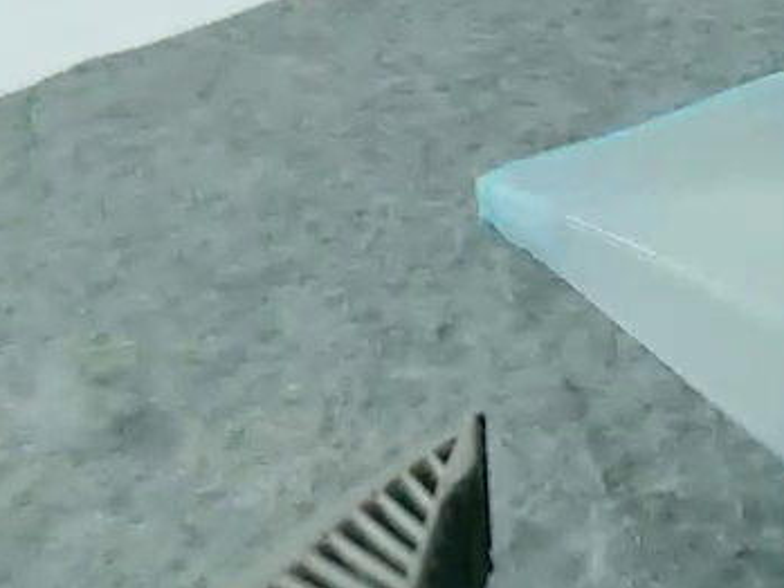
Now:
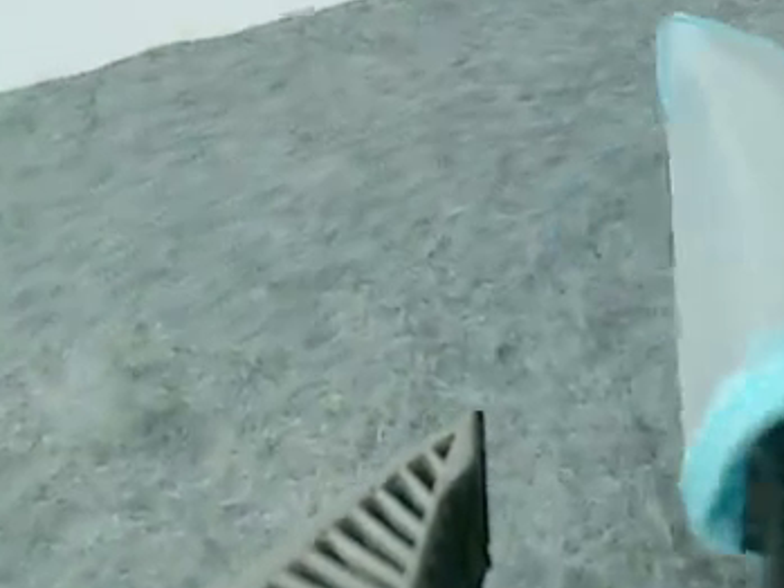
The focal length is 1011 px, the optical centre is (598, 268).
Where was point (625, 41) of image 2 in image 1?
[535, 25]
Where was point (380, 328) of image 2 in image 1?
[327, 318]
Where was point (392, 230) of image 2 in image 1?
[328, 224]
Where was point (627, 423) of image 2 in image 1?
[558, 384]
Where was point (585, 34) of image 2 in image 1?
[495, 21]
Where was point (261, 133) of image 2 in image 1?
[194, 140]
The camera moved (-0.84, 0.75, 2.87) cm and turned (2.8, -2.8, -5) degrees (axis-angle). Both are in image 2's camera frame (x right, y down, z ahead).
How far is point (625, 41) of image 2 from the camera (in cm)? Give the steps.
In image 1: (535, 25)
Lens distortion: small
Corrected for the turn = (535, 25) rotated by (-2.8, 2.8, 5) degrees = (604, 75)
Disparity in y = 75 - 41 = 34 px
Pixels from centre = 75 - 268 = -193 px
Depth = (focal length · move down - pixels from centre · move ahead) / disparity = (1011 · 0.75 - (-193) · 2.87) / 34 = (758.25 - (-553.91)) / 34 = 1312.16 / 34 = 38.6 cm
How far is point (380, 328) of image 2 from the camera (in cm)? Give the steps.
In image 1: (327, 318)
Lens distortion: small
Corrected for the turn = (327, 318) rotated by (-2.8, 2.8, 5) degrees = (373, 345)
Disparity in y = 345 - 328 = 17 px
Pixels from centre = 345 - 268 = 77 px
Depth = (focal length · move down - pixels from centre · move ahead) / disparity = (1011 · 0.75 - 77 · 2.87) / 17 = (758.25 - 220.99) / 17 = 537.26 / 17 = 31.6 cm
